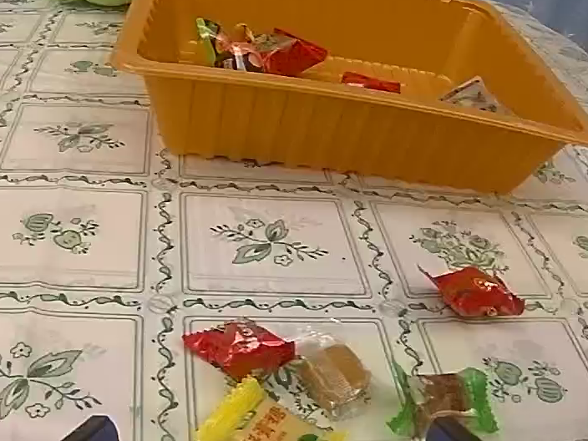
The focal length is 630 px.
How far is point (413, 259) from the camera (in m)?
0.300
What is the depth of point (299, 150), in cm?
33.0
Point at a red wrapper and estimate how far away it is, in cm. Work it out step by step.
Pixel: (241, 347)
Endpoints: (225, 373), (250, 323)
Size in pixels = √((250 - 225)² + (373 - 323)²) = 56 px
Actual size ≈ 2.1 cm
Depth = focal length · actual size / size in pixels = 630 · 2.1 / 56 = 23.6 cm
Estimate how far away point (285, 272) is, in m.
0.279
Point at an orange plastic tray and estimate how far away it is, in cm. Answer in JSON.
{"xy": [423, 38], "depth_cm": 45.5}
